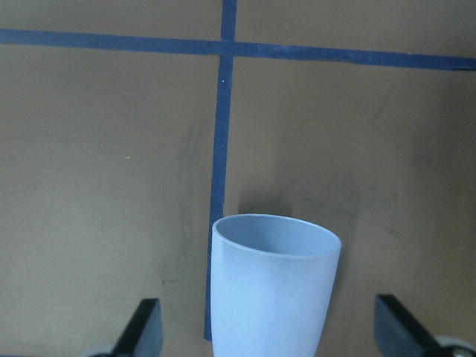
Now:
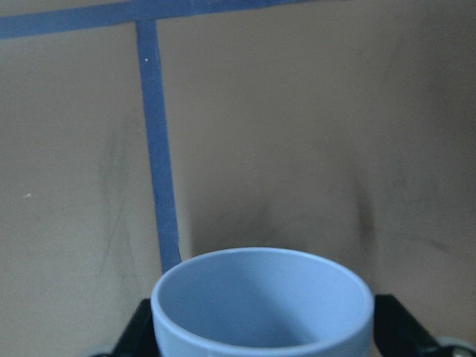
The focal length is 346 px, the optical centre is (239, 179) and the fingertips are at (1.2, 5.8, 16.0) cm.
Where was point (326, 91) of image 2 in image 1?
[335, 121]
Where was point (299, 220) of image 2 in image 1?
[304, 201]
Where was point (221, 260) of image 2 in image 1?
[252, 219]
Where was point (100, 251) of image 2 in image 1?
[171, 202]
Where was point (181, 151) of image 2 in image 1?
[235, 145]
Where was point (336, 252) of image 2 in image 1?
[324, 225]
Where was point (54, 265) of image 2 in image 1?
[140, 206]
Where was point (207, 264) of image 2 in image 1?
[241, 220]
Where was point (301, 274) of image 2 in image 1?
[301, 234]
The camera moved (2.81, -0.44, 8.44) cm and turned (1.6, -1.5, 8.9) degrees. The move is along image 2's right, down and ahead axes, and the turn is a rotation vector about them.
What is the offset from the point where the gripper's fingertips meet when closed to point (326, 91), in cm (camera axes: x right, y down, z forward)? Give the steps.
Same point in image 1: (335, 121)
Lens distortion: small
Corrected for the turn = (335, 121) rotated by (-1.6, 1.5, -8.9) degrees = (335, 116)
Shift in y = 116 - 91 = 25 px
Pixels from centre = 116 - 179 = -63 px
Depth = (focal length · move down - pixels from centre · move ahead) / shift = (346 · (-0.44) - (-63) · 8.44) / 25 = (-152.24 - (-531.72)) / 25 = 379.48 / 25 = 15.2 cm
Right of the camera = (x - centre x) · depth / focal length = (326 - 239) · 15.2 / 346 = 3.8 cm
Down from the camera = (y - centre y) · depth / focal length = (91 - 179) · 15.2 / 346 = -3.9 cm
From the fingertips = (right, down, depth) - fingertips = (3.8, -3.9, 15.2) - (1.2, 5.8, 16.0) = (2.6, -9.7, -0.8) cm
Would closing now pinch that exact spot? no
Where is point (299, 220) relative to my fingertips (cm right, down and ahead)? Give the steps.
Same point in image 1: (304, 201)
Lens distortion: small
Corrected for the turn = (304, 201) rotated by (-1.6, 1.5, -8.9) degrees = (317, 200)
Shift in y = 200 - 220 = -20 px
Pixels from centre = 200 - 179 = 21 px
Depth = (focal length · move down - pixels from centre · move ahead) / shift = (346 · (-0.44) - 21 · 8.44) / (-20) = (-152.24 - 177.24) / (-20) = -329.48 / (-20) = 16.5 cm
Right of the camera = (x - centre x) · depth / focal length = (299 - 239) · 16.5 / 346 = 2.9 cm
Down from the camera = (y - centre y) · depth / focal length = (220 - 179) · 16.5 / 346 = 2.0 cm
From the fingertips = (right, down, depth) - fingertips = (2.9, 2.0, 16.5) - (1.2, 5.8, 16.0) = (1.7, -3.8, 0.5) cm
Would closing now pinch that exact spot? no
